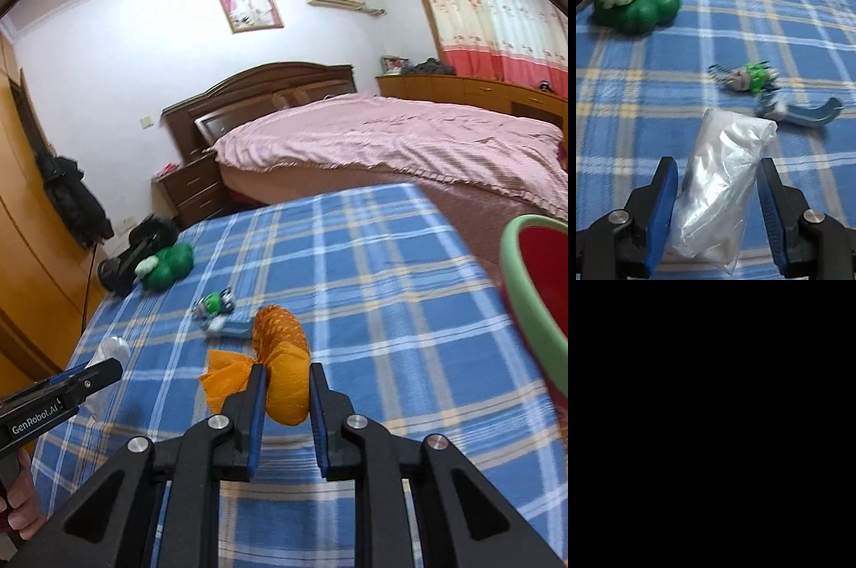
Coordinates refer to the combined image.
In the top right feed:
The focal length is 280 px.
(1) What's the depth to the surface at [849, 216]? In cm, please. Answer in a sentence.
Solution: Measured from the camera, the surface at [849, 216] is 19.0 centimetres away.
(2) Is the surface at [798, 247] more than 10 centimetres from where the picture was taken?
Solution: No
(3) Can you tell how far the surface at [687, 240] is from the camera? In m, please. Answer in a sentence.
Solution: In camera coordinates, the surface at [687, 240] has a depth of 0.102 metres.
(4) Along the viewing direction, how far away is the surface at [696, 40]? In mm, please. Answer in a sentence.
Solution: From where the picture was taken, the surface at [696, 40] is about 264 millimetres away.
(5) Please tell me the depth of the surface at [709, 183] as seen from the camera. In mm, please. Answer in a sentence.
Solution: The distance from the camera to the surface at [709, 183] is 111 millimetres.
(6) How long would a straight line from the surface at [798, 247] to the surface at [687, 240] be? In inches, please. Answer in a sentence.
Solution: Measured in 3D, the distance from the surface at [798, 247] to the surface at [687, 240] is 1.8 inches.
